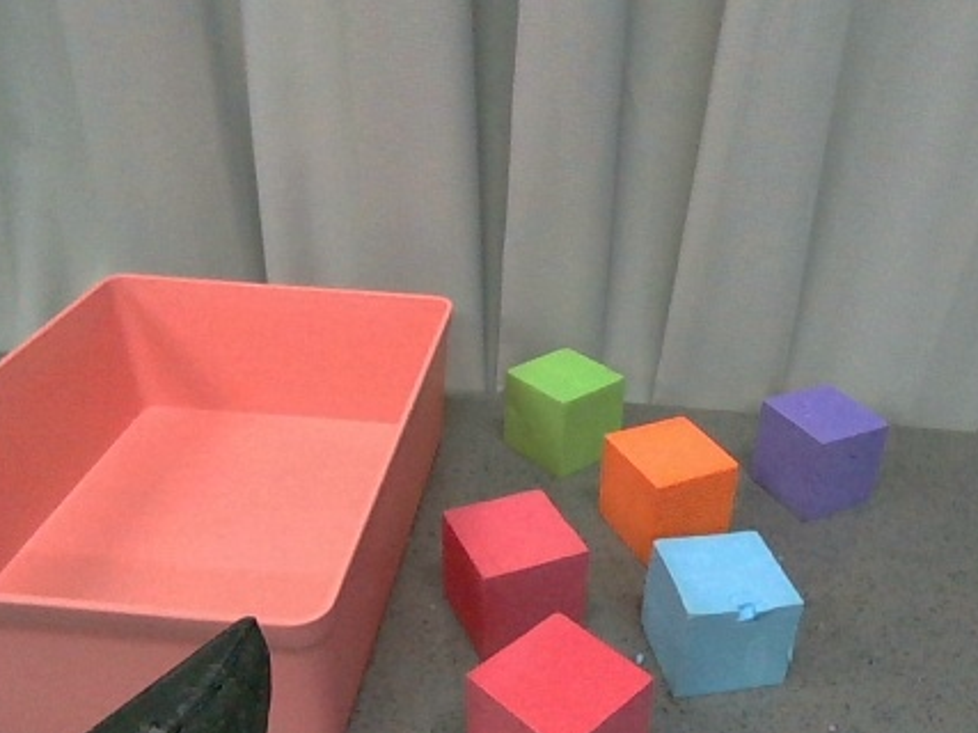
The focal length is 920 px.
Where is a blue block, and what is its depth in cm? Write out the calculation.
Position in the image: (722, 605)
Opposite edges: (715, 534), (730, 691)
Apparent size = sqrt((730 - 715)^2 + (691 - 534)^2) = 158 px
Actual size: about 8.1 cm
Depth = focal length * actual size / apparent size = 920 * 8.1 / 158 = 47.2 cm
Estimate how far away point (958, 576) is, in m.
0.57
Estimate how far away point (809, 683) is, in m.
0.48
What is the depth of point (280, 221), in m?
0.67
